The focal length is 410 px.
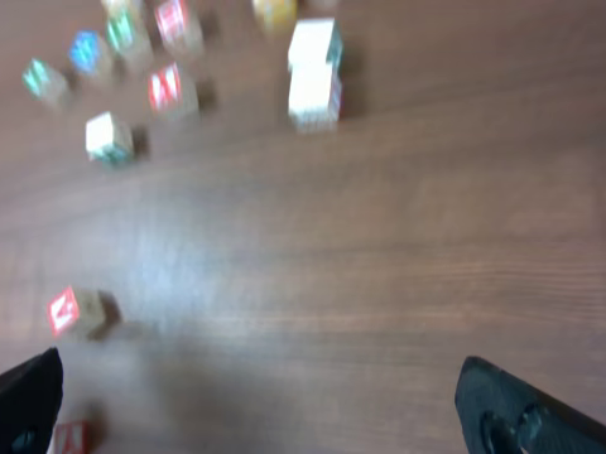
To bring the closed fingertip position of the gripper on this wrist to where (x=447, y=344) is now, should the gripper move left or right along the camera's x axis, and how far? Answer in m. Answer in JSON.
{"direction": "right", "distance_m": 0.093}

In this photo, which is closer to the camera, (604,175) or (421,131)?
(604,175)

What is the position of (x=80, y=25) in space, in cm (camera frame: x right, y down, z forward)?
(-26.2, -23.7, 45.3)

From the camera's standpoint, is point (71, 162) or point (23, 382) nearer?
point (23, 382)

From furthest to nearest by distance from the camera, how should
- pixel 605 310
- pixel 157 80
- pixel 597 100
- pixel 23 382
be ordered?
pixel 157 80 > pixel 597 100 > pixel 605 310 > pixel 23 382

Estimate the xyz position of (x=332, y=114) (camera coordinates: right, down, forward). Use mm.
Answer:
(21, -82, 301)

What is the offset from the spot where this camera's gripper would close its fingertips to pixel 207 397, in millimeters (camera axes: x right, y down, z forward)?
(-57, 86, 189)

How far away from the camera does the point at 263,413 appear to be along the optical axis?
0.27m

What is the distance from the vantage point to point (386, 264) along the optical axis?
0.885ft

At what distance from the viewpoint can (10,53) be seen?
49.0 centimetres

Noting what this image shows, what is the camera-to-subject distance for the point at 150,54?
0.40 m

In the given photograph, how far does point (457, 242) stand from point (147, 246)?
238 mm

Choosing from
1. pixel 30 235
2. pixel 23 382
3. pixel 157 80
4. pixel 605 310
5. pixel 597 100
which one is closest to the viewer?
pixel 23 382

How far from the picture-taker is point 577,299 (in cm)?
23.4

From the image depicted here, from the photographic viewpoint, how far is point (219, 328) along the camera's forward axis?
0.29 meters

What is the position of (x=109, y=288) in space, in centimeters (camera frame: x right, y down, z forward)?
(-16.7, 5.3, 33.7)

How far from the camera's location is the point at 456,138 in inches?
10.94

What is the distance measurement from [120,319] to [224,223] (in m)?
0.12

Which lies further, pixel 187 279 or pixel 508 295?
pixel 187 279

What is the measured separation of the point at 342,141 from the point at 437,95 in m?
0.07

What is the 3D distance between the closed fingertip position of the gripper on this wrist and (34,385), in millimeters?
47

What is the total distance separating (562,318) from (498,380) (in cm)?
18.0

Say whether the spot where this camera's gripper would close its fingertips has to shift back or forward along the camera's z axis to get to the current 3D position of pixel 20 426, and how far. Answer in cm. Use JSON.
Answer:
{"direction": "back", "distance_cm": 2.0}

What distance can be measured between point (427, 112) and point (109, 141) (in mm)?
261

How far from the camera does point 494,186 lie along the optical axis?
10.34 inches

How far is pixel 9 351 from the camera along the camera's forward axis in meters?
0.35

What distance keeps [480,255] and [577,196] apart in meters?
0.06
